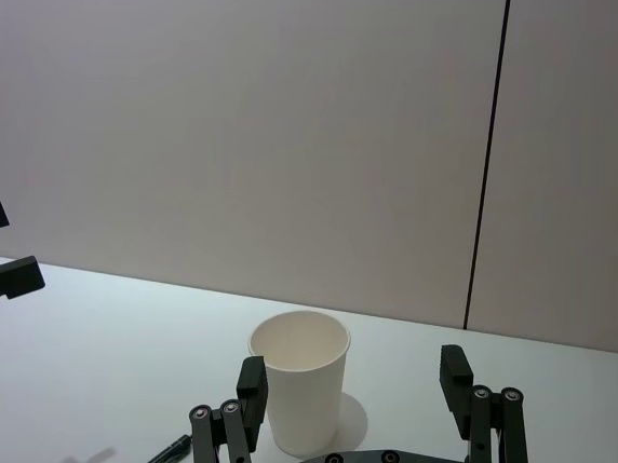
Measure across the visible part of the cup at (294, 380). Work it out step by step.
True span: about 12.8 cm
Edge pixels: (284, 451), (304, 310)
Span in pixels = sqrt((304 - 284)^2 + (451 - 310)^2) = 142 px
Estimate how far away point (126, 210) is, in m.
0.651
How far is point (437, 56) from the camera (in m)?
0.454
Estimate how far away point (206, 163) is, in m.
0.585
